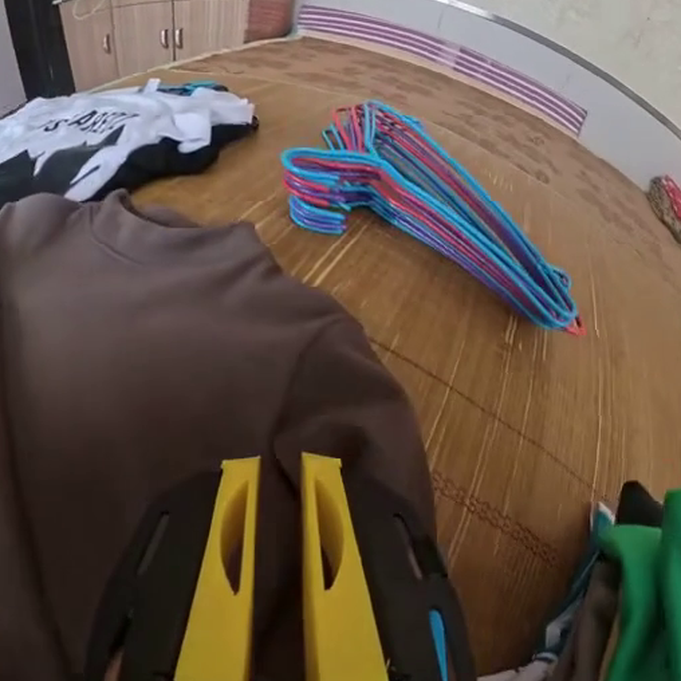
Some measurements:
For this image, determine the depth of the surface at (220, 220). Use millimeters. 434 mm
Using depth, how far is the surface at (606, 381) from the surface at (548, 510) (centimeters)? 24.3 cm
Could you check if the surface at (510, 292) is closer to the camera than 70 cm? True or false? true
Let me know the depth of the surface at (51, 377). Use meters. 0.235 m
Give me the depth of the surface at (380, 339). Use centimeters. 36.7 cm
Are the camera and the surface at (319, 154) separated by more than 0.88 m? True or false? false
